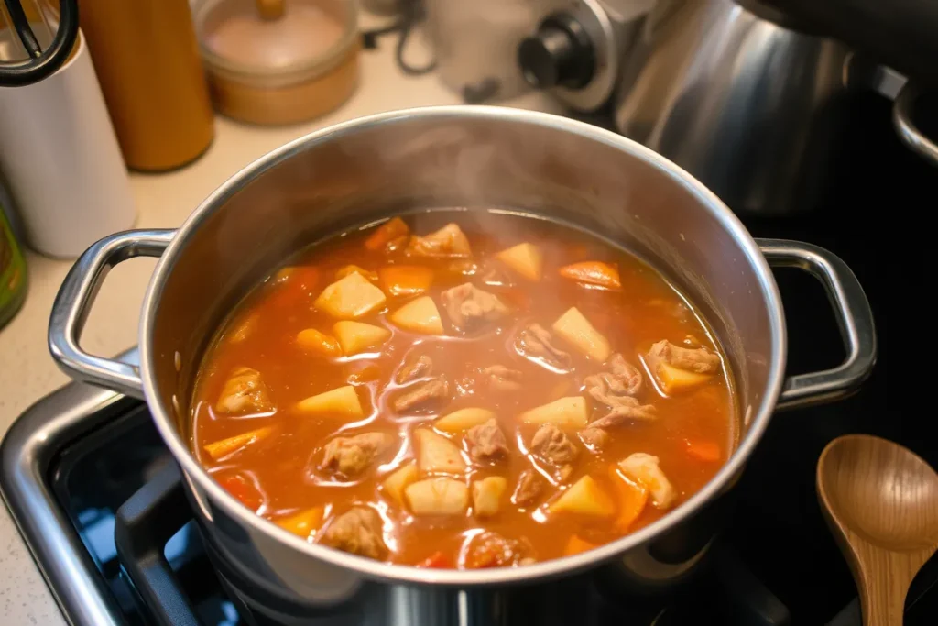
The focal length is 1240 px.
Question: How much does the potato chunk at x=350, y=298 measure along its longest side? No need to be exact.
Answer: 0.03 meters

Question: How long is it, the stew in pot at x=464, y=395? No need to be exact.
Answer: 0.24 meters

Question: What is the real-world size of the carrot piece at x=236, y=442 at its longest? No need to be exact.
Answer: 0.03 meters

